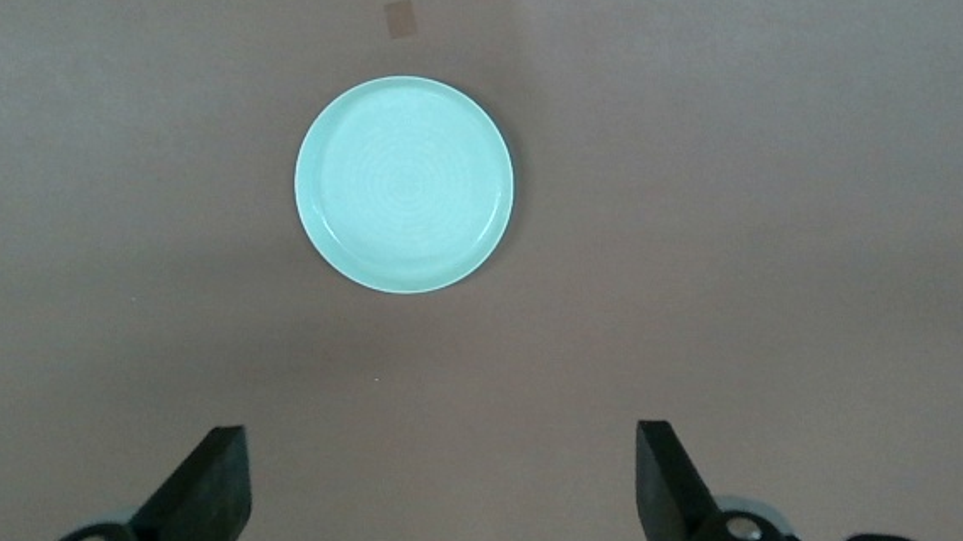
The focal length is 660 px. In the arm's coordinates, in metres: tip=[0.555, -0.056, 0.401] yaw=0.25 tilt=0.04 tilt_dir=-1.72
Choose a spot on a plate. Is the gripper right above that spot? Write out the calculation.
Plate: at (405, 164)
Going straight down, the gripper lands at: (483, 201)
Error right in the picture ≈ -0.067 m
Error up in the picture ≈ 0.033 m
Picture right, in the arm's axes = (cos(yaw), sin(yaw)) = (cos(0.25), sin(0.25)) = (0.969, 0.247)
Picture up, in the arm's axes = (-sin(yaw), cos(yaw)) = (-0.247, 0.969)
Move = error right × picture right + error up × picture up = -0.067 × (0.969, 0.247) + 0.033 × (-0.247, 0.969) = (-0.073, 0.015) m
Target = tip + move = (0.555, -0.056) + (-0.073, 0.015) = (0.482, -0.041) m
Distance to move = √((-0.073)² + 0.015²) = 0.075 m
Lined up (within 0.02 m)? 0.075 ≥ 0.02, so no
